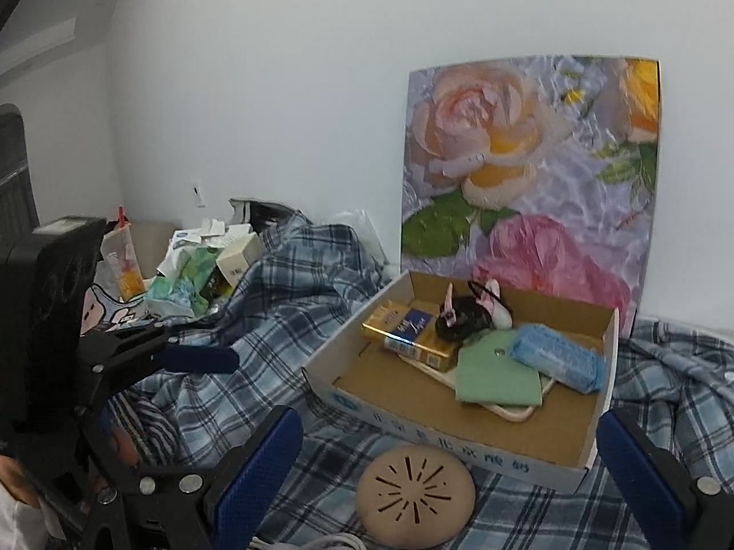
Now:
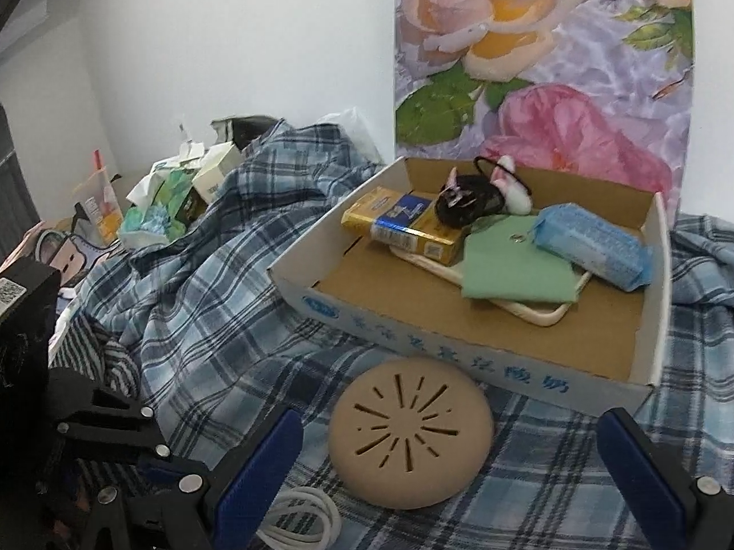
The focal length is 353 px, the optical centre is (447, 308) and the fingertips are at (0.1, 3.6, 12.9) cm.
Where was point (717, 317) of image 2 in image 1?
[657, 409]
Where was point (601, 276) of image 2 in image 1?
[562, 382]
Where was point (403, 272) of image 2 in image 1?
[408, 375]
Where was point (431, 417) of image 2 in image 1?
[432, 487]
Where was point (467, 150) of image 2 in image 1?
[462, 267]
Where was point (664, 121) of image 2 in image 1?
[625, 247]
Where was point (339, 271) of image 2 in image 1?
[355, 368]
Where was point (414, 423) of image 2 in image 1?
[419, 491]
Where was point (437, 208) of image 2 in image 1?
[437, 325]
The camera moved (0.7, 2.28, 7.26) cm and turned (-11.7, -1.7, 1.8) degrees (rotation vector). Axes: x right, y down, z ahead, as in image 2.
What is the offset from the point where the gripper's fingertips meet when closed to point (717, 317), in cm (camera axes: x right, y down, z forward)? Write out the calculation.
Match in image 1: (657, 409)
Lens distortion: too large to triangulate
Depth by eye ≈ 18.5 cm
Right of the camera ≈ 18.1 cm
Down from the camera ≈ 0.6 cm
From the fingertips = (right, down, depth) - fingertips = (18.1, 0.6, 18.5) - (0.1, 3.6, 12.9) = (18.0, -3.0, 5.6) cm
Between the fingers? no
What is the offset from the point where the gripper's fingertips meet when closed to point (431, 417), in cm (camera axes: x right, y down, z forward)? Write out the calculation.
Match in image 1: (432, 487)
Lens distortion: noticeable, but triangulation still works here
With the camera's turn undone = (432, 487) rotated by (11.7, 1.7, -1.8) degrees = (447, 404)
Shift in x = 447 - 431 = 16 px
Pixels from centre = 447 - 447 = 0 px
Depth = (focal length × move right - pixels from centre × move ahead) / shift = (353 × 0.7 - 0 × 7.26) / 16 = (247.1 - 0) / 16 = 247.1 / 16 = 15.4 cm
Right of the camera ≈ -0.7 cm
Down from the camera ≈ 5.0 cm
From the fingertips = (right, down, depth) - fingertips = (-0.7, 5.0, 15.4) - (0.1, 3.6, 12.9) = (-0.8, 1.4, 2.5) cm
Between the fingers? no
